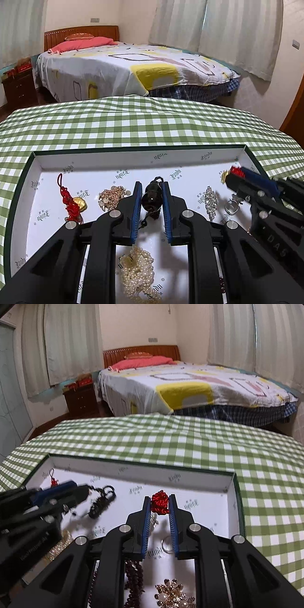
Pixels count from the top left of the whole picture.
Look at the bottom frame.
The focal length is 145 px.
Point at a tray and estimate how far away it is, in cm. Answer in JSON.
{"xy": [231, 492], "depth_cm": 15.9}
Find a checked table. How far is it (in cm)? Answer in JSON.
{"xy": [281, 492], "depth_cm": 16.5}
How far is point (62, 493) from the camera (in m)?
0.111
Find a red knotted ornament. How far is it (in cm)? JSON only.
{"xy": [160, 504], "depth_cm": 11.2}
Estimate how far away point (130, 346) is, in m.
1.760
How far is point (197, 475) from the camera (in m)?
0.175
